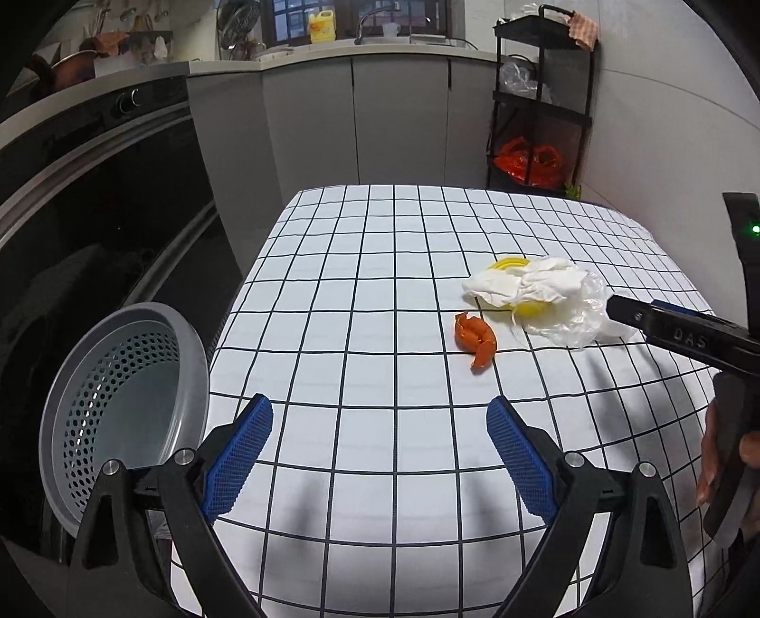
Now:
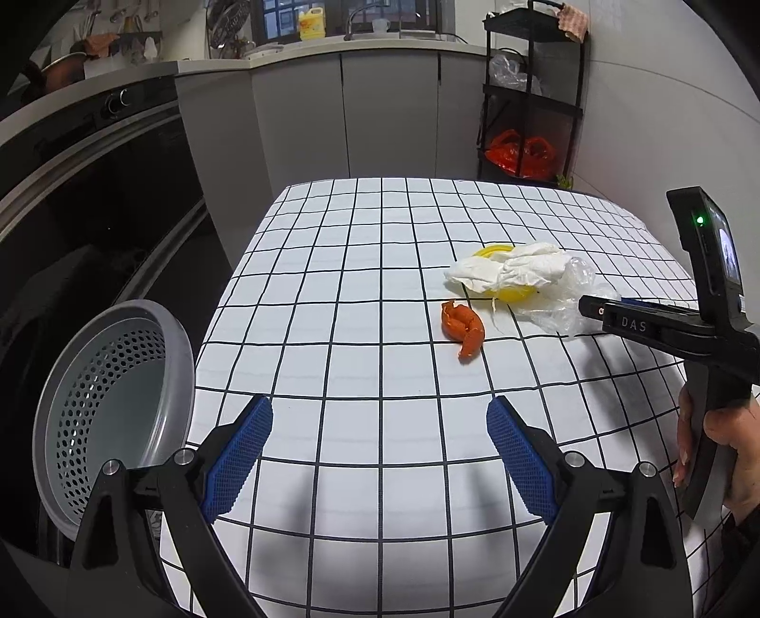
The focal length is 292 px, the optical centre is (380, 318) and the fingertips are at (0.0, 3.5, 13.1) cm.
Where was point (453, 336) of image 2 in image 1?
[466, 347]
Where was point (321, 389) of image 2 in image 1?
[337, 397]
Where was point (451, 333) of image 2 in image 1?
[465, 345]
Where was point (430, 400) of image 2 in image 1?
[443, 410]
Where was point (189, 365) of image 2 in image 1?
[203, 370]
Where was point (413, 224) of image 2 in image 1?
[426, 233]
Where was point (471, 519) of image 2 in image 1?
[480, 525]
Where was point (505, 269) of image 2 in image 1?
[522, 284]
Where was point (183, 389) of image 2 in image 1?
[197, 394]
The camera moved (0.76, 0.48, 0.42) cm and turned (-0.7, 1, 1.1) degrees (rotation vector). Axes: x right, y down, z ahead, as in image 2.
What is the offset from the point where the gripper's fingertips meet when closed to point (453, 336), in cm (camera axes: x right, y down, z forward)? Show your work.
Match in image 1: (466, 347)
Lens distortion: small
Without the rotation = (466, 347) rotated by (0.7, -1, -1.1) degrees = (461, 342)
Disparity in x = 461 - 453 = 8 px, too small to triangulate
Estimated depth ≈ 21.6 cm
Right of the camera ≈ 5.6 cm
Down from the camera ≈ 1.4 cm
From the fingertips = (right, down, depth) - fingertips = (5.6, 1.4, 21.6) - (0.0, 3.5, 13.1) = (5.6, -2.1, 8.5) cm
Between the fingers? no
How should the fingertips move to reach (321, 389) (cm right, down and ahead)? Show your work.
Match in image 1: (337, 397)
Lens distortion: small
Without the rotation = (337, 397) rotated by (0.7, -1, -1.1) degrees = (333, 394)
Disparity in x = 333 - 321 = 12 px
Pixels from centre = 333 - 380 = -47 px
Depth = (focal length · move right - pixels from centre · move ahead) / disparity = (292 · 0.76 - (-47) · 0.42) / 12 = (221.92 - (-19.74)) / 12 = 241.66 / 12 = 20.1 cm
Right of the camera ≈ -4.2 cm
Down from the camera ≈ 5.1 cm
From the fingertips = (right, down, depth) - fingertips = (-4.2, 5.1, 20.1) - (0.0, 3.5, 13.1) = (-4.2, 1.6, 7.0) cm
Between the fingers? no
